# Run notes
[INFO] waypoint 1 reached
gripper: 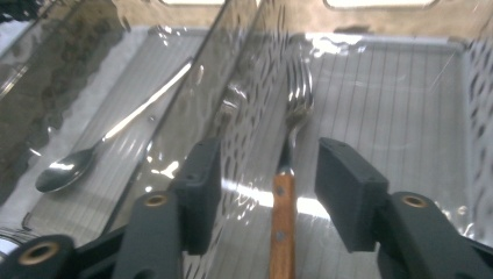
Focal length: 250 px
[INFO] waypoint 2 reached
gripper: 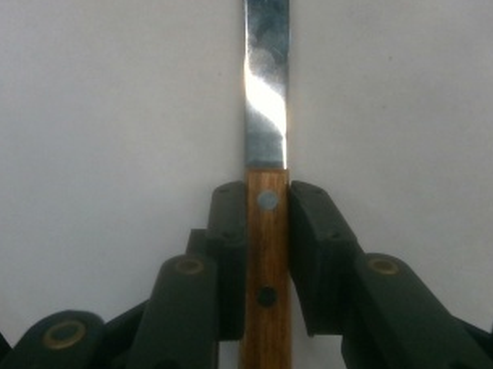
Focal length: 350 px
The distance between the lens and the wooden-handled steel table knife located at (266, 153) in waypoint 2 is 4 inches.
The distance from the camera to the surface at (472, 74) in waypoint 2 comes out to 5 inches.
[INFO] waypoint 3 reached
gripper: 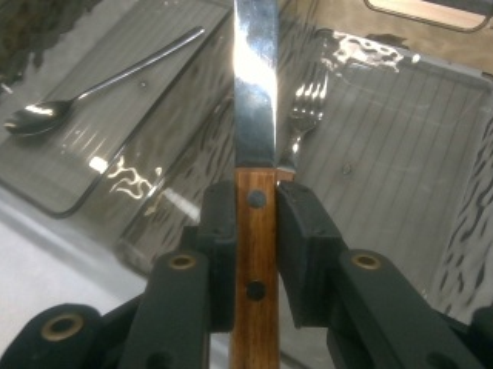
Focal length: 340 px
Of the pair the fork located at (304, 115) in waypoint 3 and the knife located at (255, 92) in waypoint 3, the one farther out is the fork.
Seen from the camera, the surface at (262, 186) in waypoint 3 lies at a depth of 3 inches.
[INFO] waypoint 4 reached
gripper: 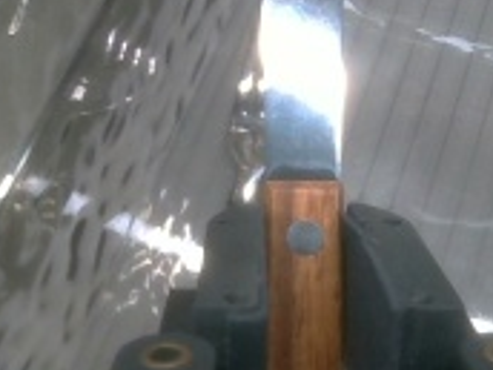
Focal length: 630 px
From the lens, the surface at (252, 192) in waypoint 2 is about 3 inches away.
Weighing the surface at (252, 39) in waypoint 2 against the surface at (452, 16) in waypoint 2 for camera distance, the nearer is the surface at (252, 39) in waypoint 2.
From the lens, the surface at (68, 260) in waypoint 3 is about 9 inches away.
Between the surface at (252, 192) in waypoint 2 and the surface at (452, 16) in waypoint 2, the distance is 4 inches.
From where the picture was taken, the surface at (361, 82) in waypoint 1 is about 9 inches away.
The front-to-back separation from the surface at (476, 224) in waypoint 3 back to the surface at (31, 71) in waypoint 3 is 3 inches.
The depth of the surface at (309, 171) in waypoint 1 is 7 inches.
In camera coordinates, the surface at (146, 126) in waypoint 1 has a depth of 10 inches.
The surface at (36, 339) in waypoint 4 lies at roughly 7 inches from the camera.
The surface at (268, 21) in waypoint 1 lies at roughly 8 inches from the camera.
